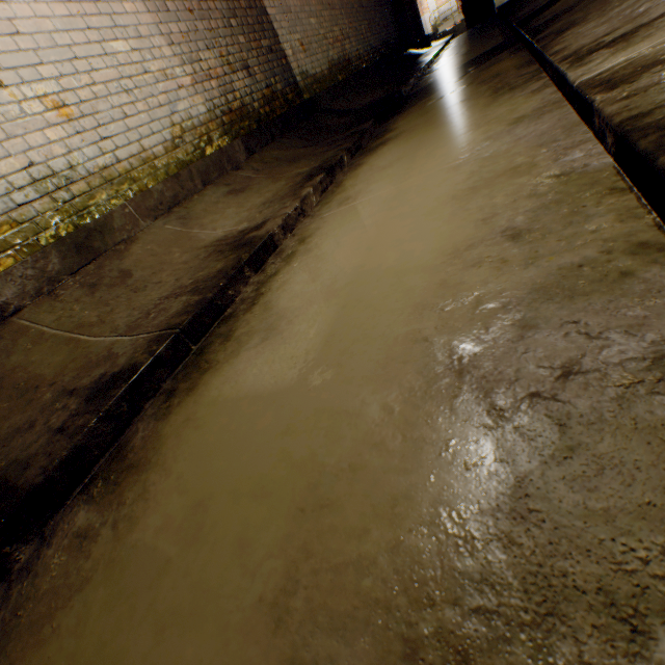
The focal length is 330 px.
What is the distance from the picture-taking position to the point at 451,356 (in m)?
0.78

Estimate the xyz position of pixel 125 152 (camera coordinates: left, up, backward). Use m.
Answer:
(1.83, 1.59, -2.93)

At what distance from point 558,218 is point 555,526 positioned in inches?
34.8

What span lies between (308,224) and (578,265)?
1.77 m

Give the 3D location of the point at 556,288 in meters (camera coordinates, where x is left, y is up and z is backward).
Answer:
(-0.53, 0.10, -0.79)

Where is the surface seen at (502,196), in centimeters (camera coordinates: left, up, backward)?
(-64, 51, -126)

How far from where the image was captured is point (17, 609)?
832 millimetres

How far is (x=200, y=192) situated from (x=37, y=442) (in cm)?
272

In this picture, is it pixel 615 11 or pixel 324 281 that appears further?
pixel 615 11

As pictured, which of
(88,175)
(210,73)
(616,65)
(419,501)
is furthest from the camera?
(210,73)

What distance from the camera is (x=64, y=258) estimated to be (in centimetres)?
235

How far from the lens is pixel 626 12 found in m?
1.91

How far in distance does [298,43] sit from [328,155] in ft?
13.2

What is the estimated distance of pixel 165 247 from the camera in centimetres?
257

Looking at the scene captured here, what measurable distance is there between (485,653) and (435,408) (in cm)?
37

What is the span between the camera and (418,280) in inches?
43.3

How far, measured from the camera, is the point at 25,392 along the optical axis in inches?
62.7

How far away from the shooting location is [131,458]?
1108 millimetres

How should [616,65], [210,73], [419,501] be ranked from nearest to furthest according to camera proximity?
1. [419,501]
2. [616,65]
3. [210,73]

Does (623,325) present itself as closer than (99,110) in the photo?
Yes

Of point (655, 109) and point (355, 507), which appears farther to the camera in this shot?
point (655, 109)

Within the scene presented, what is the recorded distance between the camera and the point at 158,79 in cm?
332

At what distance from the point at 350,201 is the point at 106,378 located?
1742 millimetres
